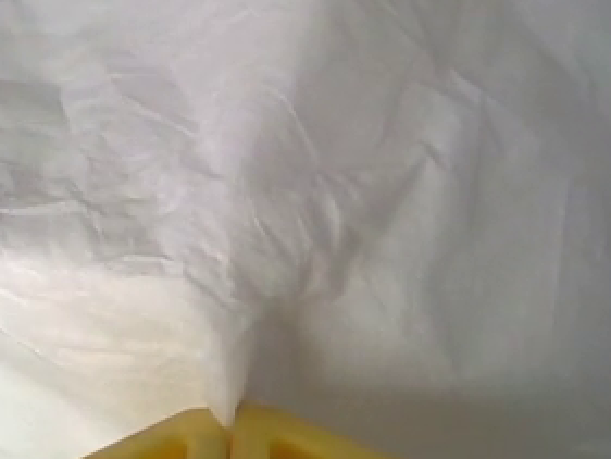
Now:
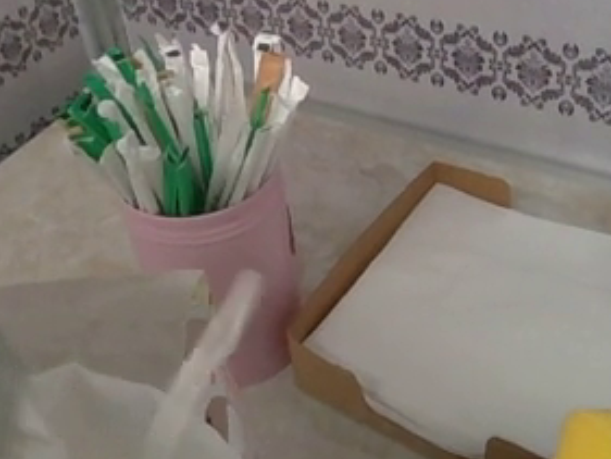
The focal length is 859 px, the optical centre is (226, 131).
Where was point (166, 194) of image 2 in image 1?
hidden
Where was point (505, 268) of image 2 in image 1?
hidden
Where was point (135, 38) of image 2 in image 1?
hidden
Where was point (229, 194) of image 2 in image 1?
hidden
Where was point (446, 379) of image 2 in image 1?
out of view
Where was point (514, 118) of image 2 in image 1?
hidden
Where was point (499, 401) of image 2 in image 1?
out of view
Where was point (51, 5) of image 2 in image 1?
out of view
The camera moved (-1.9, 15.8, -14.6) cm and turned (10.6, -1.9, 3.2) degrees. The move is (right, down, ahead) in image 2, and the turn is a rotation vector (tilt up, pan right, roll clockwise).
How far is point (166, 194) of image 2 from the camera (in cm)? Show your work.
In image 1: hidden, so can't triangulate
Depth by eye ~ 51.0 cm
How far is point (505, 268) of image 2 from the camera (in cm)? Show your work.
In image 1: hidden, so can't triangulate
Depth by eye ~ 59.5 cm
